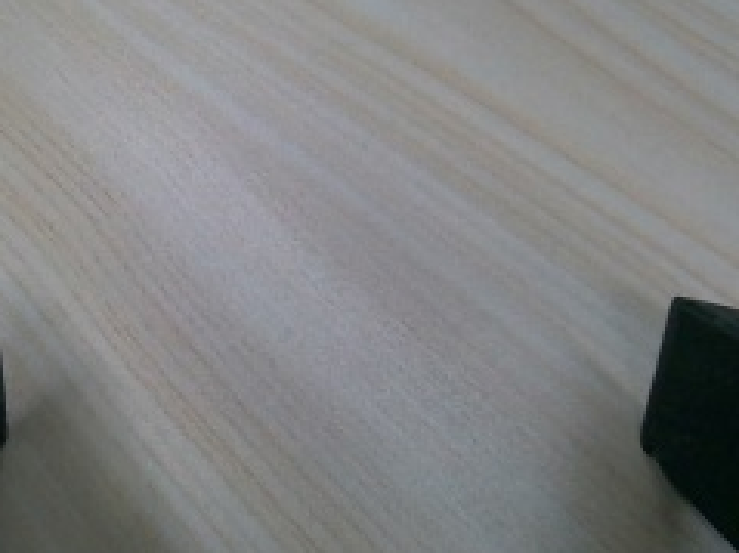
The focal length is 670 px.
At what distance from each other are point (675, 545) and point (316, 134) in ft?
0.28

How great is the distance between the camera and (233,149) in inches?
4.67

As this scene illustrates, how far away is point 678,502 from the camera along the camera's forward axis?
10.3cm

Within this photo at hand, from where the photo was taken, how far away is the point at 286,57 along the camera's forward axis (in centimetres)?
13.0

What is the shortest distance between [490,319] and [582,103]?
0.166ft

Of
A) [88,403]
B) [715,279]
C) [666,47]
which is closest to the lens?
[88,403]

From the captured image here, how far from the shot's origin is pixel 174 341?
0.10 meters

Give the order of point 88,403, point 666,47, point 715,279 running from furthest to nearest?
point 666,47
point 715,279
point 88,403

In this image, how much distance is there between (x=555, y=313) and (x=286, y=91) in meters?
0.06

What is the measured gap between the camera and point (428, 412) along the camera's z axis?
10.3 centimetres

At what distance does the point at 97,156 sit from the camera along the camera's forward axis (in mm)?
114

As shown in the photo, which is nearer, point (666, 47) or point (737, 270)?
point (737, 270)

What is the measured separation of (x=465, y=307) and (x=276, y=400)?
3.4 cm

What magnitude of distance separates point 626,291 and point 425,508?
0.05 m

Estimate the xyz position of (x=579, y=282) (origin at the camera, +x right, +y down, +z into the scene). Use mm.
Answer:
(33, 1, 117)

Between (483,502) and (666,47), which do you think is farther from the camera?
(666,47)

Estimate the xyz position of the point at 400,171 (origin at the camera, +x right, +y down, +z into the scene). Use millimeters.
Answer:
(5, -19, 122)

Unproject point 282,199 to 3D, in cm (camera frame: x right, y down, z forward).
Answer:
(-1.5, -1.3, 11.6)

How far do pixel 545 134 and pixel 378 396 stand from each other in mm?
60

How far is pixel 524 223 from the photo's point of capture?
120 mm

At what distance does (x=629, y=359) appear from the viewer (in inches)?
4.40

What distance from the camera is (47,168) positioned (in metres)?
0.11

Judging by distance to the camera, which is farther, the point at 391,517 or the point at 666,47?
the point at 666,47
